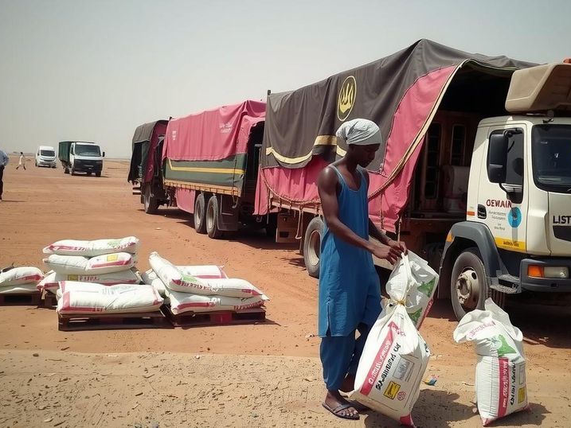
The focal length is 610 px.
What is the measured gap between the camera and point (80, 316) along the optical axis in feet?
20.5

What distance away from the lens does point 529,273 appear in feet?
19.9

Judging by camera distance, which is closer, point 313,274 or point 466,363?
point 466,363

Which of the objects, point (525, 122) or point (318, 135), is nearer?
point (525, 122)

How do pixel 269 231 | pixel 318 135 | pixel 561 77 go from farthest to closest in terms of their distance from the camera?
pixel 269 231
pixel 318 135
pixel 561 77

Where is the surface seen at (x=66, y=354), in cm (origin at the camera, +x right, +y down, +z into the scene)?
(-186, 119, 530)

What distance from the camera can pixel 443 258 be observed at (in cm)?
741

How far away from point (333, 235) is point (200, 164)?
495 inches

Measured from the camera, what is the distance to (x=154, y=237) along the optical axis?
1431cm

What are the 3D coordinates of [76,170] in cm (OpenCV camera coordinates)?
(-1585, -329, 4721)

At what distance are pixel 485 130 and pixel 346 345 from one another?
4.13 metres

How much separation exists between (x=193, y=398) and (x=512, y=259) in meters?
3.81

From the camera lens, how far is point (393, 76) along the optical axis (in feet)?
26.4

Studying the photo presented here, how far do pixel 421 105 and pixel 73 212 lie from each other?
14.2 m

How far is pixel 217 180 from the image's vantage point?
14.7 metres

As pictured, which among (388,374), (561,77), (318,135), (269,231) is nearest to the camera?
(388,374)

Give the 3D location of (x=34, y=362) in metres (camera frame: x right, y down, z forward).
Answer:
(-2.00, 1.19, 5.00)

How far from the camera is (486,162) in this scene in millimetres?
6847

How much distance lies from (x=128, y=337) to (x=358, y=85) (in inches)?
192

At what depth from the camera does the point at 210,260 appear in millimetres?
11247

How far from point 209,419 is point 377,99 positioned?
551cm

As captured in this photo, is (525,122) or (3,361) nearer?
(3,361)

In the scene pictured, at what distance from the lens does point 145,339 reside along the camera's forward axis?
6119 millimetres
